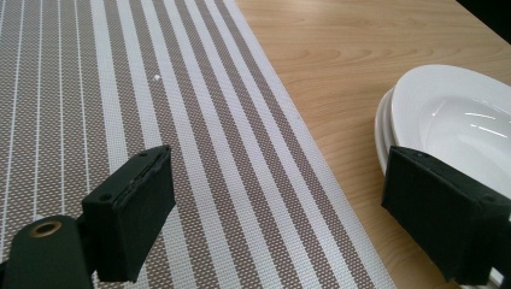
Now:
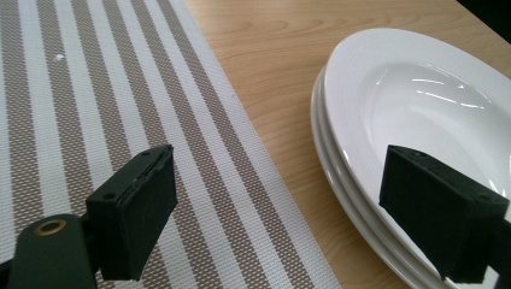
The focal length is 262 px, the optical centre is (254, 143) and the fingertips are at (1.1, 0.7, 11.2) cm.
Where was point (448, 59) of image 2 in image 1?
[500, 96]
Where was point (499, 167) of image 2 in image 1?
out of view
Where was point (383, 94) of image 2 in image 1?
[439, 125]
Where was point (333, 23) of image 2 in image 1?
[380, 53]
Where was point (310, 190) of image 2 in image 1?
[369, 207]
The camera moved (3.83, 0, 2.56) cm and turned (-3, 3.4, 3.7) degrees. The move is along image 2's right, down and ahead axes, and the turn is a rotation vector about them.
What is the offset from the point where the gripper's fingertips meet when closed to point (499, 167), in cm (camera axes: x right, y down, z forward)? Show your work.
In image 1: out of view, so can't triangulate
Depth by eye ≈ 20.1 cm
Right of the camera ≈ 19.0 cm
Down from the camera ≈ 1.9 cm
Offset = (right, down, depth) - fingertips = (19.0, 1.9, 20.1) - (1.1, 0.7, 11.2) = (17.9, 1.2, 8.9) cm
Between the fingers? no
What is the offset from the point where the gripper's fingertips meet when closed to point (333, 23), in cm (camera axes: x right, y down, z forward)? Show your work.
In image 1: (380, 53)
Lens distortion: small
With the camera's turn undone = (380, 53) rotated by (3, -3.4, -3.7) degrees = (357, 32)
Disparity in x = 357 - 333 = 24 px
Pixels from centre = 357 - 254 = 103 px
Depth = (focal length · move right - pixels from centre · move ahead) / disparity = (262 · 3.83 - 103 · 2.56) / 24 = (1003.46 - 263.68) / 24 = 739.78 / 24 = 30.8 cm
Right of the camera ≈ 9.3 cm
Down from the camera ≈ -14.3 cm
Offset = (right, down, depth) - fingertips = (9.3, -14.3, 30.8) - (1.1, 0.7, 11.2) = (8.2, -15.0, 19.6) cm
Between the fingers? no
